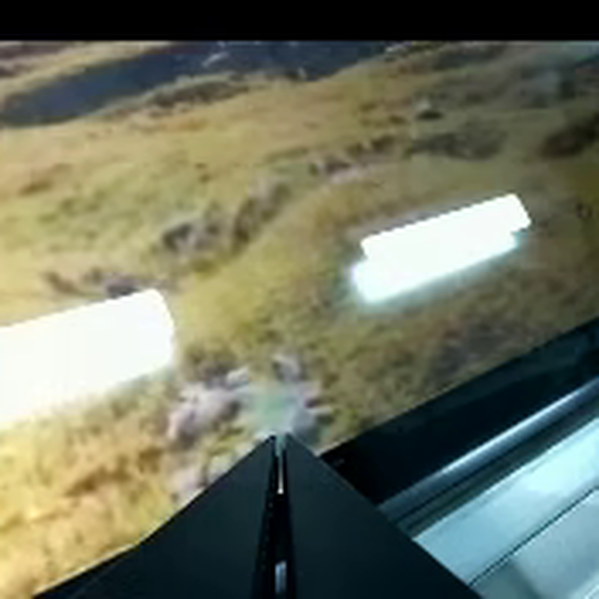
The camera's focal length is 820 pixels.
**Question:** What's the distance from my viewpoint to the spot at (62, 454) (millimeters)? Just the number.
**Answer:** 379

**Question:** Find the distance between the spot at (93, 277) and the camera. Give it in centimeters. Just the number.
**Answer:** 42.4

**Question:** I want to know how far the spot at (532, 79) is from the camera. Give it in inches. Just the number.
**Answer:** 29.1

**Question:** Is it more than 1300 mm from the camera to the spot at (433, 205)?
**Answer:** No

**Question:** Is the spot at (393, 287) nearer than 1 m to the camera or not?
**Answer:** Yes

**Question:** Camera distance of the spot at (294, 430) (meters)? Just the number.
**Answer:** 0.460

